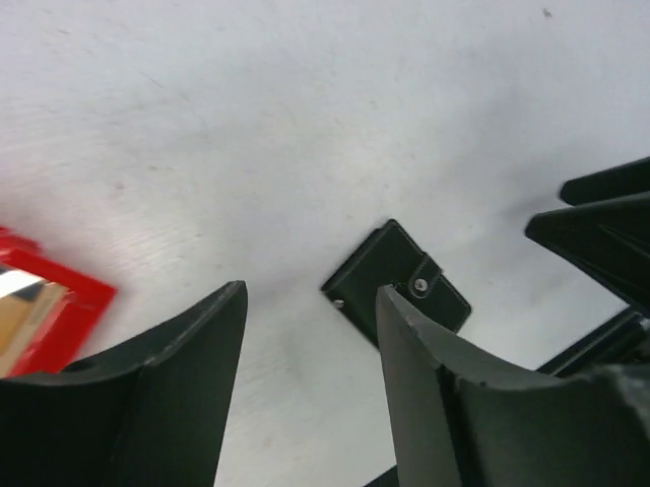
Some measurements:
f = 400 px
**Question:** which is deeper the spot at (624, 147) or the bin at (86, 304)
**Answer:** The spot at (624, 147)

**Question:** For this image, determine the depth of the spot at (276, 396).
**Answer:** 0.282 metres

**Question:** If you measured from the camera, would the spot at (565, 346) or the gold-tan card at (22, 327) be closer?
**Answer:** The gold-tan card at (22, 327)

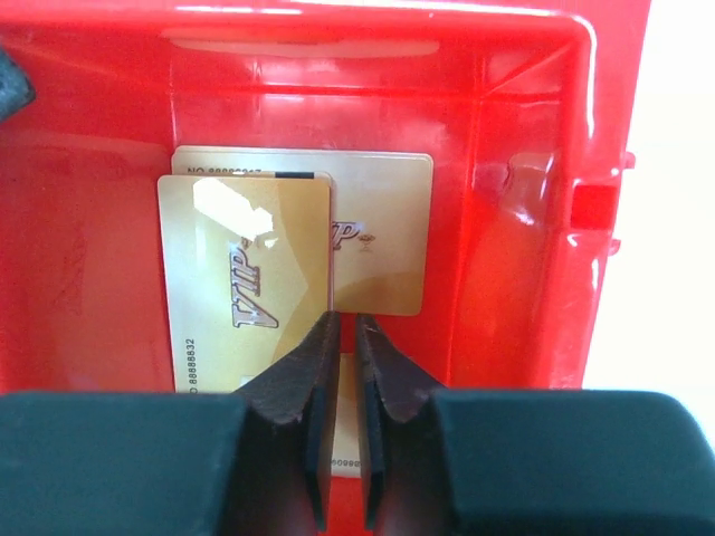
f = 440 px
**Question:** which is deeper the spot at (96, 94) or the credit cards at (251, 279)
**Answer:** The credit cards at (251, 279)

**Question:** For this image, determine the depth of the spot at (437, 20).
**Answer:** 0.074 metres

**Question:** If you measured from the camera, would the spot at (509, 189) or the spot at (20, 299) be closer?
**Answer:** The spot at (20, 299)

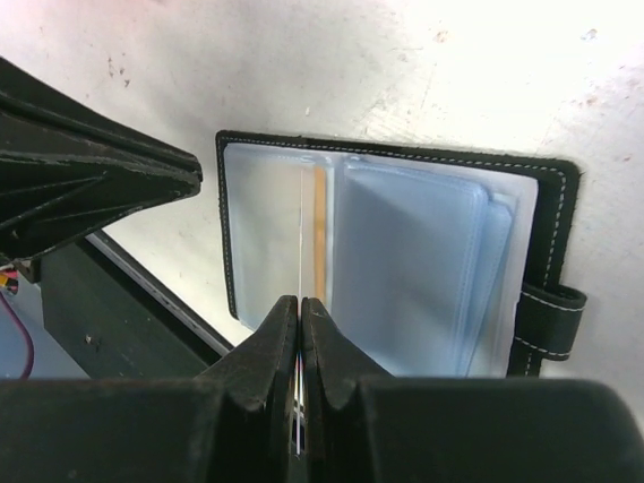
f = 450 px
**Question:** which is deeper the card holder at (423, 265) or the credit card at (318, 223)
**Answer:** The credit card

**Question:** For this image, determine the depth of the spot at (584, 51).
**Answer:** 0.129 metres

**Question:** If you measured from the camera, would the spot at (569, 456) or the spot at (410, 110) be closer?
**Answer:** The spot at (569, 456)

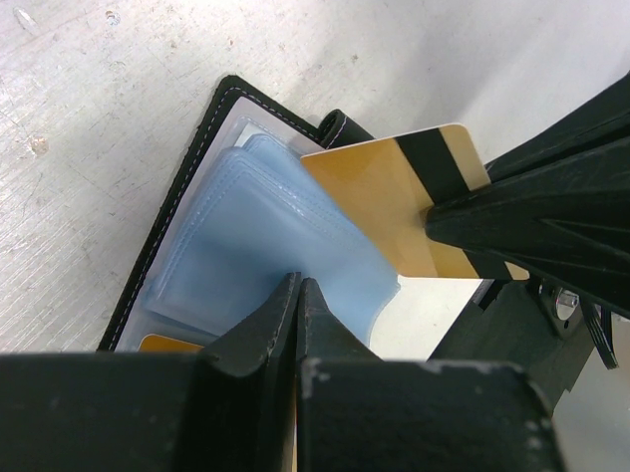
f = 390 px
**Question:** For this image, determine the depth of the spot at (262, 272).
**Answer:** 0.141 metres

**Question:** If you measured from the camera, would the spot at (483, 88) or the gold credit card at (386, 196) be closer?
**Answer:** The gold credit card at (386, 196)

